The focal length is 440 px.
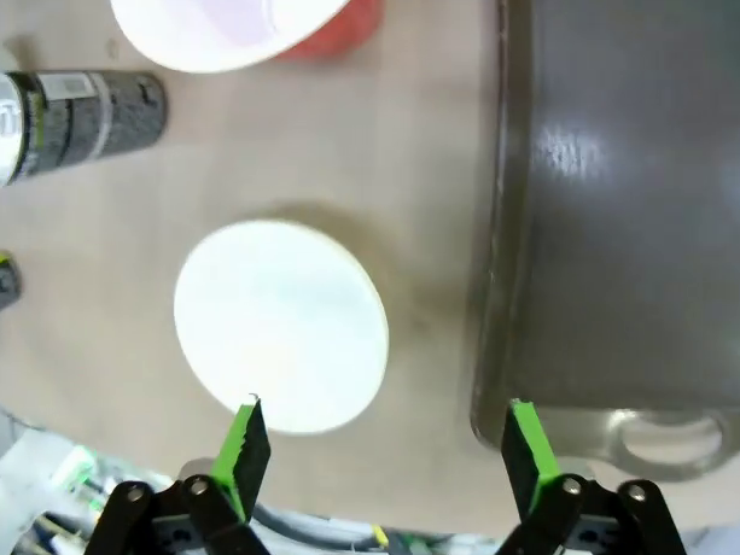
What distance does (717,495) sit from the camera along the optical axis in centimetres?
24.5

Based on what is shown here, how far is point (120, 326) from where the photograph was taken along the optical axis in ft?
0.948

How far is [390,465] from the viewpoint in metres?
0.282

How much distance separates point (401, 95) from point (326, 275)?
9.6cm

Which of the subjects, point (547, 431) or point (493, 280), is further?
point (547, 431)

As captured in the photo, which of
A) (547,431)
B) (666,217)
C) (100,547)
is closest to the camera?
(100,547)

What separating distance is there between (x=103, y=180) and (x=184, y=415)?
184 millimetres

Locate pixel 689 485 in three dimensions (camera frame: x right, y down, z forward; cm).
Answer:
(24.8, 16.0, 24.6)

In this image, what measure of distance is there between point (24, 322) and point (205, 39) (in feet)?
1.173

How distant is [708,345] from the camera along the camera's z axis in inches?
8.18

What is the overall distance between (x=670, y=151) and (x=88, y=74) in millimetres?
290

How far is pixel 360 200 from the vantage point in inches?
8.86

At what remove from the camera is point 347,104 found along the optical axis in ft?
0.686

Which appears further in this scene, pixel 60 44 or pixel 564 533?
pixel 60 44

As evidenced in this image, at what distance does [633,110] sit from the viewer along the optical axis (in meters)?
0.179

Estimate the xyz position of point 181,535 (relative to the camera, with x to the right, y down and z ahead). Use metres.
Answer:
(-0.051, 0.069, 0.096)

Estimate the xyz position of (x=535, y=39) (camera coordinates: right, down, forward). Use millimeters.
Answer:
(79, -115, 178)

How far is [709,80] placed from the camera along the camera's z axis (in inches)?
6.37

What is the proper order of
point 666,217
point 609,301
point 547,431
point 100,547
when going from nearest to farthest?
1. point 100,547
2. point 666,217
3. point 609,301
4. point 547,431

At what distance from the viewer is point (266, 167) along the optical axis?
22.8 cm

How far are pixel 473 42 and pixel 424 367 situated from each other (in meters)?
0.179

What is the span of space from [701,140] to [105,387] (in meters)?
0.455

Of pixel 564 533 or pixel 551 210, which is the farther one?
pixel 551 210
